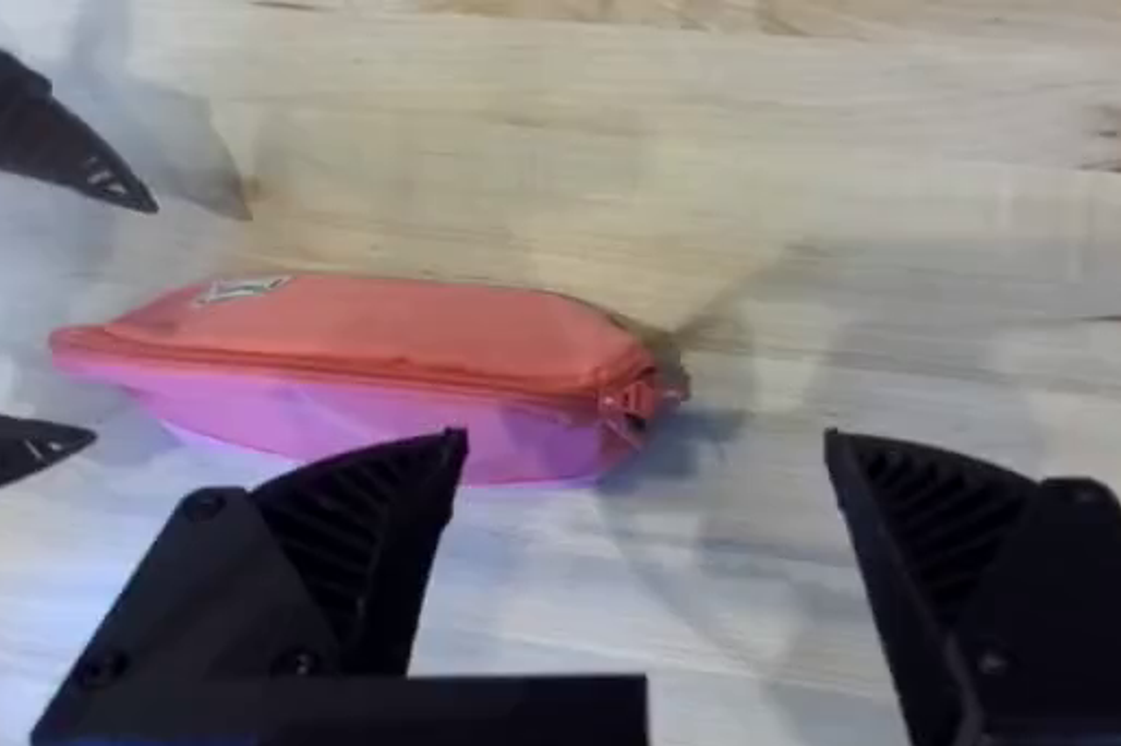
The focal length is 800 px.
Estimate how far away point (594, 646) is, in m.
0.371
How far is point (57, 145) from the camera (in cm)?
29.2
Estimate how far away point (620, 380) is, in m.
0.309
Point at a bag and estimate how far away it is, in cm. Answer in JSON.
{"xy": [367, 382], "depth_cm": 29.3}
